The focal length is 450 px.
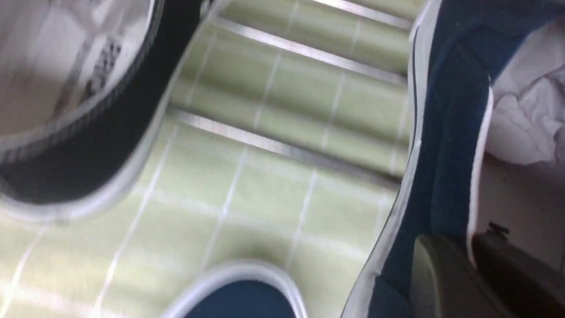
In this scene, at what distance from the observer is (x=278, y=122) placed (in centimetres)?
30.5

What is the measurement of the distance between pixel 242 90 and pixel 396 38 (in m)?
0.119

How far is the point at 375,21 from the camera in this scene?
1.094ft

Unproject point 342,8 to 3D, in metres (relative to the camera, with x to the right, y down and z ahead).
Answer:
(0.044, -0.111, 0.335)

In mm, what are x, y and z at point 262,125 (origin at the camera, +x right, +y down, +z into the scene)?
(-14, -23, 304)

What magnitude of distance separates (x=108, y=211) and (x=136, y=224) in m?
0.019

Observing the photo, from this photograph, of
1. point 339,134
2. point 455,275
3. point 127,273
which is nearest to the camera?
point 455,275

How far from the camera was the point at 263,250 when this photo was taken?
0.275m

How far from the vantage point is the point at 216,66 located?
316mm

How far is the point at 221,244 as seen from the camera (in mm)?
274

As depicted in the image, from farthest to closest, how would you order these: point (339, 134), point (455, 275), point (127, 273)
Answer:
point (339, 134) > point (127, 273) > point (455, 275)

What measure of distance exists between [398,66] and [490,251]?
0.237 m

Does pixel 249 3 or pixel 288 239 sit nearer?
pixel 288 239

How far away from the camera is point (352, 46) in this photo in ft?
1.068

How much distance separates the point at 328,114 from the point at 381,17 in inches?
3.47

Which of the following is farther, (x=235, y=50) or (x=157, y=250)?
(x=235, y=50)

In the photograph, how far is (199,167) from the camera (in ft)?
0.955

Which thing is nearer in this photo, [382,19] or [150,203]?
[150,203]

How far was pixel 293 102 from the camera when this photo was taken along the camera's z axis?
1.019ft

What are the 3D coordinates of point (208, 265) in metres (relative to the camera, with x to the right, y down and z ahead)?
(-0.044, 0.064, 0.268)

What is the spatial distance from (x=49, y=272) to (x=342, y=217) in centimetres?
17.8

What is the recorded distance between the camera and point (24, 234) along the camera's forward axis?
26.5 cm

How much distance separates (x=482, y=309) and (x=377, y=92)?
25.1 cm
